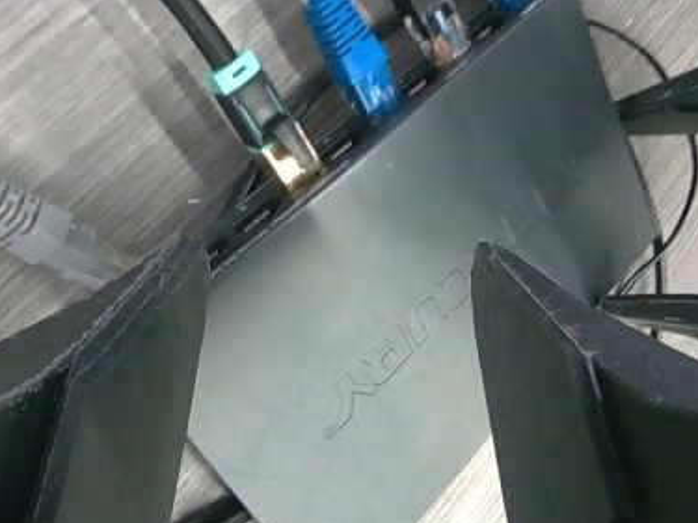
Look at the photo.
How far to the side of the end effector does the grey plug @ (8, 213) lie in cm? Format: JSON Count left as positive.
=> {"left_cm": 7.1}
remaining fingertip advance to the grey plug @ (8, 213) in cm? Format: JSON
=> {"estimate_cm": 1.2}
